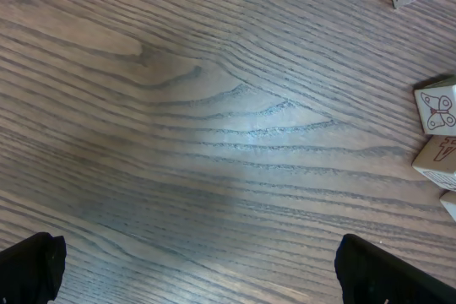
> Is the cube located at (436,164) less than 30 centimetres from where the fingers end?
yes
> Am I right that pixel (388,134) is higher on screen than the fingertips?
yes
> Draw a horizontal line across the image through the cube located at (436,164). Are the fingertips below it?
yes
